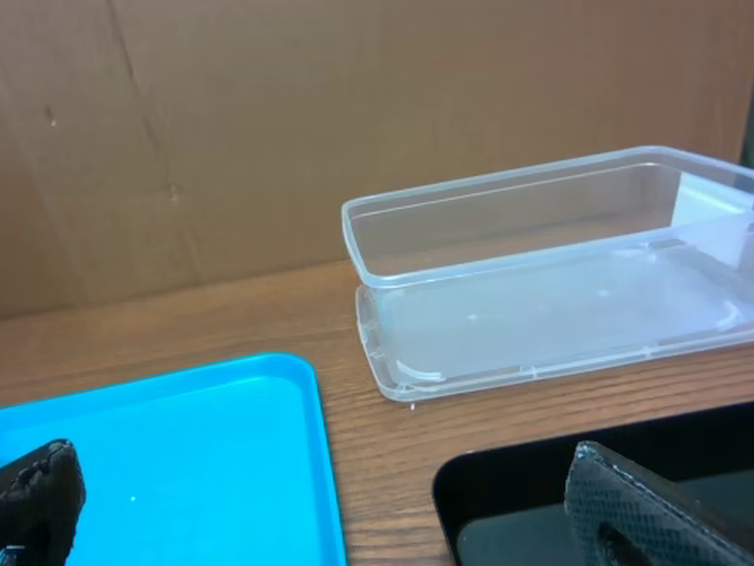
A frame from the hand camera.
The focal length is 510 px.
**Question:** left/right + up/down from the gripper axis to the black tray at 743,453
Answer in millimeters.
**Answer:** 231 mm right, 130 mm down

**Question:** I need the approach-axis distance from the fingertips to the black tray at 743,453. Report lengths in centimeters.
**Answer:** 14 cm

